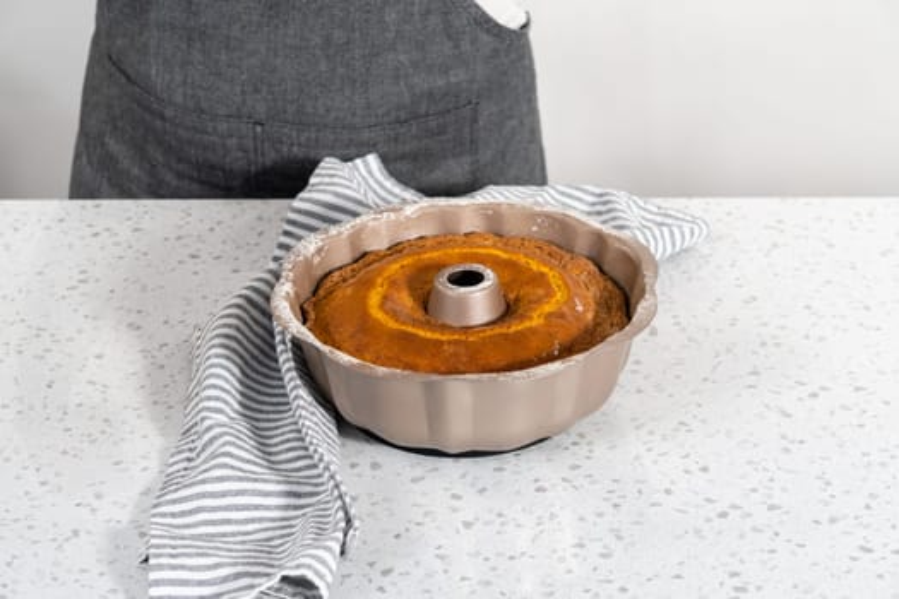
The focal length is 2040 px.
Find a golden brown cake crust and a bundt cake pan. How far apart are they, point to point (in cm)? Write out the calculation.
Golden brown cake crust: at (434, 346), depth ≈ 134.3 cm
Bundt cake pan: at (480, 392), depth ≈ 132.8 cm
Offset in the image plane ≈ 4.2 cm
Depth offset = 134.3 - 132.8 = 1.5 cm
Straight-line distance = sqrt(offset in the image plane^2 + depth offset^2) = sqrt(4.2^2 + 1.5^2) = 4.5 cm
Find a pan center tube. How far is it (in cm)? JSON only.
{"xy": [466, 296], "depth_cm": 136.0}
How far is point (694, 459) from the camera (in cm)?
139.5
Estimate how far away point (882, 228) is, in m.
1.69
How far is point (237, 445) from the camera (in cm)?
138.2
